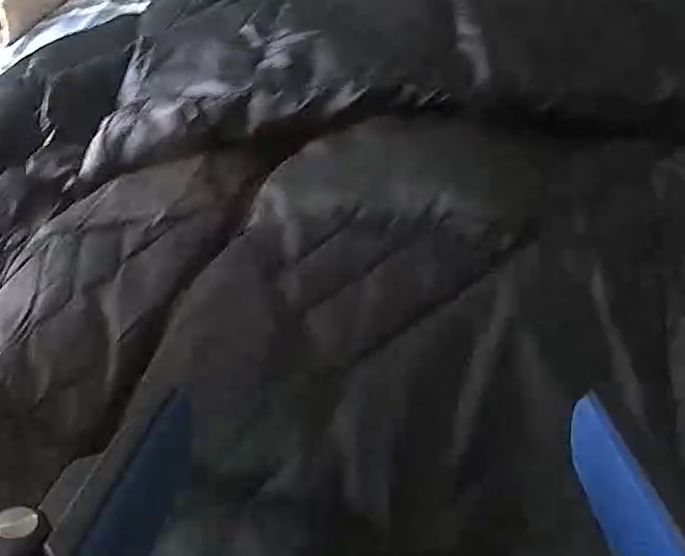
**Camera-to-black puffer jacket at (495,179) range, in cm?**
21.9

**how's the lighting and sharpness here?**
dim and a bit blurry, brighter at the top left

**Which is farther from the spot the photo was taken from, point (299,397) or point (617,132)?**
point (617,132)

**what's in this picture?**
a close-up of shiny, dark quilted fabric, like a puffer jacket or bedding, with the two blue tips of a gripper at the bottom.

**Which one is farther, camera-wise: point (628,239) or point (682,401)?**
point (628,239)

